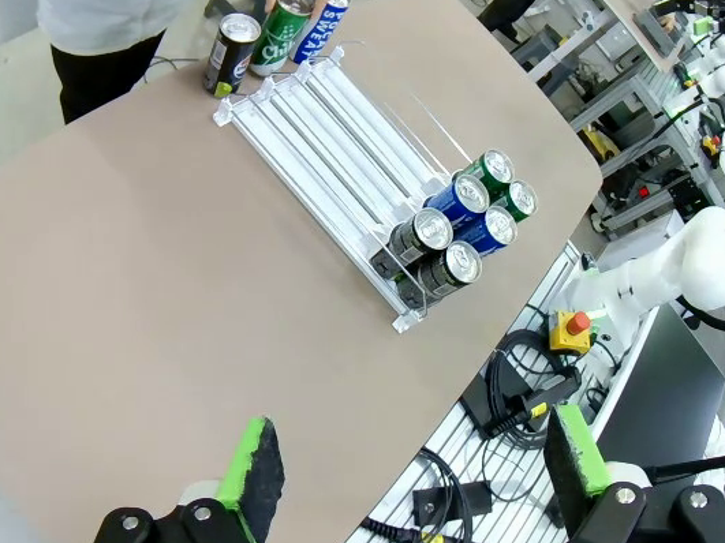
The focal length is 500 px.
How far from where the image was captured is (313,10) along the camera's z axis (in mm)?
579

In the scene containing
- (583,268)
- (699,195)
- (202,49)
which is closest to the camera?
(583,268)

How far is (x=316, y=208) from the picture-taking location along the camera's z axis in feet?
2.087

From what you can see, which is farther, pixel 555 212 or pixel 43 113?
pixel 43 113

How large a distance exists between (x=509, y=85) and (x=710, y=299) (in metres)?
0.593

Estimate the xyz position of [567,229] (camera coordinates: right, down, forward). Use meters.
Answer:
(0.390, -0.081, 0.887)

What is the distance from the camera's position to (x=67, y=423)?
16.75 inches

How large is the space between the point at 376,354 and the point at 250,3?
170.9 centimetres

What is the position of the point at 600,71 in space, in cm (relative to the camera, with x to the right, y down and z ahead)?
(170.3, -145.7, 308.8)

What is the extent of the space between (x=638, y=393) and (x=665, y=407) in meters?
0.111

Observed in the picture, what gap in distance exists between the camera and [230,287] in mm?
556

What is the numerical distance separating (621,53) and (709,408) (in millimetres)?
2999

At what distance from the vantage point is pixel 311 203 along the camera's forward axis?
635mm

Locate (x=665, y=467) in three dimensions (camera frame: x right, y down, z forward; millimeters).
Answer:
(454, 293, 603)

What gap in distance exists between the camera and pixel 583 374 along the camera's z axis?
97.2 cm

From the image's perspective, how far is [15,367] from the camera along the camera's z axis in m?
0.416

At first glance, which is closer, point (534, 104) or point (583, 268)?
point (534, 104)

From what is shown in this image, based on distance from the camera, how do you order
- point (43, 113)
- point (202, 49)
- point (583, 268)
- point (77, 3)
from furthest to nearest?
point (202, 49) > point (43, 113) > point (583, 268) > point (77, 3)

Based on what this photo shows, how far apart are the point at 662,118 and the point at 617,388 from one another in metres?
1.729

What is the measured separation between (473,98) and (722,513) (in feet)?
2.969

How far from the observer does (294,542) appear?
488 mm

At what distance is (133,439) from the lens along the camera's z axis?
0.452 metres

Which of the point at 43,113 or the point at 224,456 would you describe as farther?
the point at 43,113
